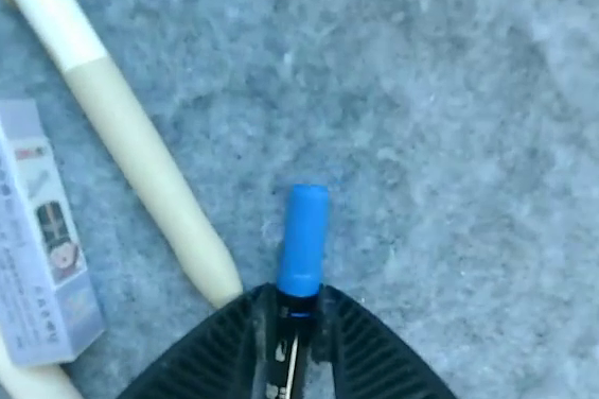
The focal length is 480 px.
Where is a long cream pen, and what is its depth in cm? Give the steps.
Position in the image: (131, 135)
Edge pixels: (99, 133), (141, 106)
Size in pixels = √((141 − 99)² + (133 − 106)²) = 50 px
Physical size ≈ 1.1 cm
Depth = focal length × physical size / size in pixels = 480 × 1.1 / 50 = 10.6 cm
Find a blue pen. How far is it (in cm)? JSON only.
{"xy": [302, 233], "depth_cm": 10.9}
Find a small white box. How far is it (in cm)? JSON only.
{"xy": [35, 246], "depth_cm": 10.3}
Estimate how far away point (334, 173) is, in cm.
11.1
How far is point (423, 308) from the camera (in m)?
0.119
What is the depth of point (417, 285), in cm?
11.7
